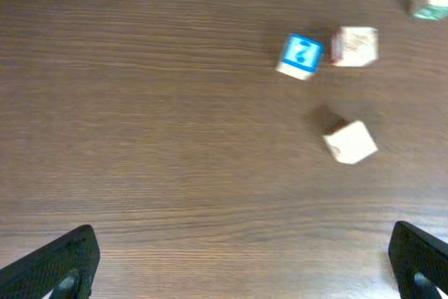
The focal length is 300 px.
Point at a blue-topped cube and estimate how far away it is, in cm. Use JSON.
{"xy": [299, 61], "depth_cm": 27.4}
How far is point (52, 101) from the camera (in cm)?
29.1
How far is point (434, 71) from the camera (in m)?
0.314
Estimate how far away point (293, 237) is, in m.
0.298
